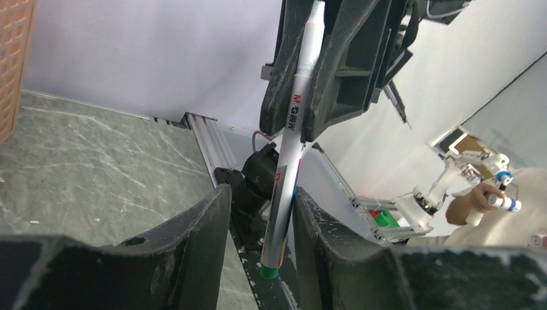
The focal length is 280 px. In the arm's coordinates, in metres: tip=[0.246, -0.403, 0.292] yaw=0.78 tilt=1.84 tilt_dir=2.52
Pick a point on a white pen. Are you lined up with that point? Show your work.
White pen: at (291, 150)
Going straight down, the gripper lands at: (261, 189)
Error right in the image ~ -0.006 m, after correcting for the viewing angle (in raw pixels, the point is right of the landing spot)
Error up in the image ~ -0.014 m, after correcting for the viewing angle (in raw pixels, the point is above the landing spot)
Image right, in the arm's axes = (cos(yaw), sin(yaw)) = (cos(0.78), sin(0.78)) = (0.711, 0.703)
Image up, in the arm's axes = (-sin(yaw), cos(yaw)) = (-0.703, 0.711)
Move = error right * image right + error up * image up = -0.006 * (0.711, 0.703) + (-0.014) * (-0.703, 0.711) = (0.006, -0.014) m
New position = tip + move = (0.246, -0.403) + (0.006, -0.014) = (0.252, -0.417) m
Length of the move = sqrt(0.006**2 + (-0.014)**2) = 0.015 m
Lined up (within 0.02 m)? 0.015 < 0.02, so yes
